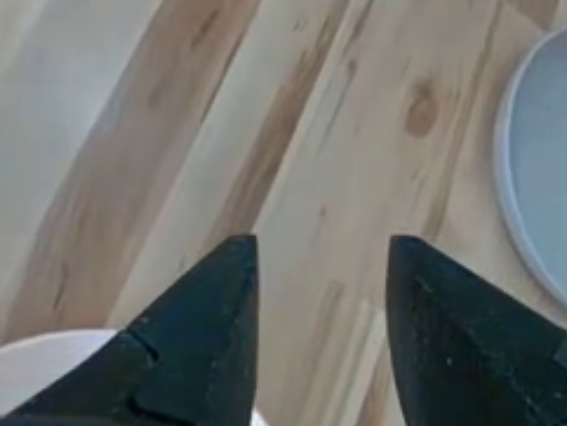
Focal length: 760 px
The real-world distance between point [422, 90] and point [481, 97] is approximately 0.04 m.
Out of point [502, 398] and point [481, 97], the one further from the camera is point [481, 97].
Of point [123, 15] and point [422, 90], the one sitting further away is point [422, 90].
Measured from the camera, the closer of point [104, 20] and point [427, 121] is point [104, 20].
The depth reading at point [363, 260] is 0.39 m.
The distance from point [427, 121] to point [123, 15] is 0.18 m.
